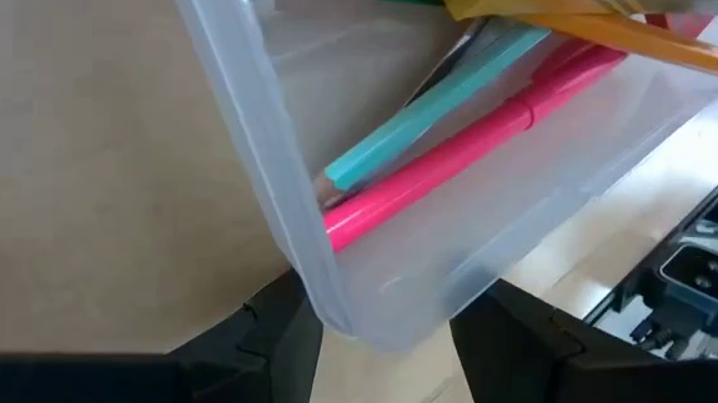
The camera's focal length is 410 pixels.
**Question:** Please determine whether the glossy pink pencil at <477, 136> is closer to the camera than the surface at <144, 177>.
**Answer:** No

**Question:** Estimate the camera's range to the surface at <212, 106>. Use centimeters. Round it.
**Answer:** Estimated at 8 cm.

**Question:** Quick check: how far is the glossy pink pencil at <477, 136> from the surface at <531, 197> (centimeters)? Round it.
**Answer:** ~3 cm

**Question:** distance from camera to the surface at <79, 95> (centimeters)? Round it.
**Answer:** Maybe 7 cm.

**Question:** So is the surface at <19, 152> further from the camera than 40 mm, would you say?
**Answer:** Yes

